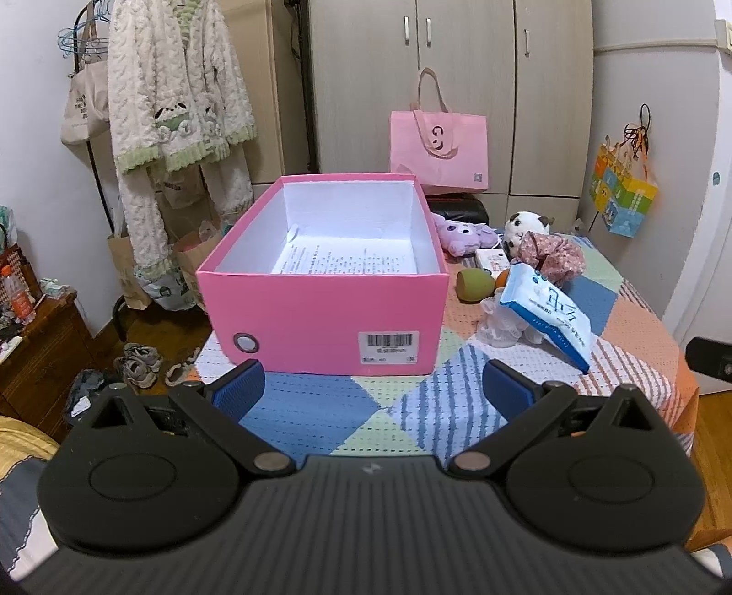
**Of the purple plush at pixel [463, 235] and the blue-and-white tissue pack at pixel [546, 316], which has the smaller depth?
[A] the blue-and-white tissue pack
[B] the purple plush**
[A] the blue-and-white tissue pack

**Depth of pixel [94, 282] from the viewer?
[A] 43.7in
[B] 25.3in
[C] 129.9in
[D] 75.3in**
[A] 43.7in

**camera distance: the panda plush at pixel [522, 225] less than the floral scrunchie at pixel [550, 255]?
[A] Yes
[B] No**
[B] No

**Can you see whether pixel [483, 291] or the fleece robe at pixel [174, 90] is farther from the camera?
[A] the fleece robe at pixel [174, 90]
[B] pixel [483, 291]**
[A] the fleece robe at pixel [174, 90]

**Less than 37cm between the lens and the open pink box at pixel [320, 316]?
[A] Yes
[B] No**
[A] Yes

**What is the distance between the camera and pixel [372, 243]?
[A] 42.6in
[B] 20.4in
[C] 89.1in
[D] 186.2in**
[B] 20.4in

